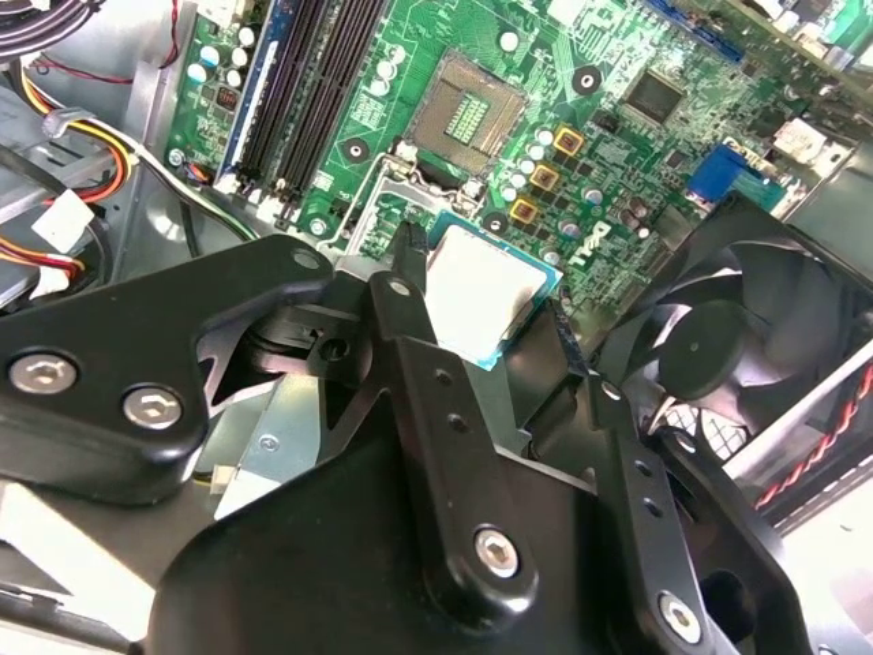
[INFO] the open socket located at 471,118 aperture needed: 4.1cm
[INFO] line length the black fan located at 722,355 to the open socket located at 471,118: 14.4cm
[INFO] closest to lens, the black fan located at 722,355 or the cpu located at 482,288: the cpu
